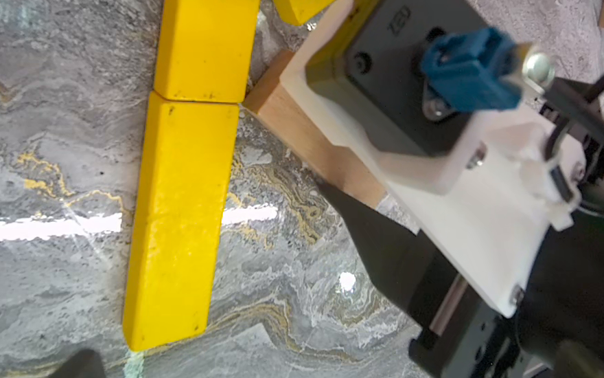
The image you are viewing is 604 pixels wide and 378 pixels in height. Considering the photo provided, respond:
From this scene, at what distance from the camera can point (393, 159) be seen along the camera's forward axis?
11.5 cm

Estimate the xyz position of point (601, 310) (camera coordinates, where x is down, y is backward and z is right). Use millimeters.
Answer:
(31, -132, 84)

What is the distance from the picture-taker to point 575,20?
12.41 inches

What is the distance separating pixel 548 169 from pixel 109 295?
16.4 centimetres

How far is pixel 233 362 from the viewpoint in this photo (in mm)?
243

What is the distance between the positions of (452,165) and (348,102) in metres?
0.029

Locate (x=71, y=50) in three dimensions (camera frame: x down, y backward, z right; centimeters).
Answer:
(-4.2, -14.7, -7.3)

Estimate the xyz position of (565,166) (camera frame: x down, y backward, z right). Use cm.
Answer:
(-0.7, -14.8, 8.7)

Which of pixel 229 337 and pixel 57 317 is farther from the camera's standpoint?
pixel 229 337

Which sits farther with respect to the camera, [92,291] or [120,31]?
[92,291]

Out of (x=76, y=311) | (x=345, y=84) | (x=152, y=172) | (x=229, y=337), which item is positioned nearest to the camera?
(x=345, y=84)

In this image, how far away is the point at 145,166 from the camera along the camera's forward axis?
0.167 m

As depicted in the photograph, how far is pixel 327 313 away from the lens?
270 millimetres

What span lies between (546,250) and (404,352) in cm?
21.0

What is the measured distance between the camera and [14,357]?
179 mm

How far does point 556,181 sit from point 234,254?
0.136 m

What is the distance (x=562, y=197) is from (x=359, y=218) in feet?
0.240

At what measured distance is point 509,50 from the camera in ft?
0.319

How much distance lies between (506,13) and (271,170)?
0.176m

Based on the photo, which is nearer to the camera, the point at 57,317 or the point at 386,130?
the point at 386,130

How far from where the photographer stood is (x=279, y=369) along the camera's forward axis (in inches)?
10.40

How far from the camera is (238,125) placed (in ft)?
0.630

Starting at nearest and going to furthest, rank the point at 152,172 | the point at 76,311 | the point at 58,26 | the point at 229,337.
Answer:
the point at 58,26
the point at 152,172
the point at 76,311
the point at 229,337
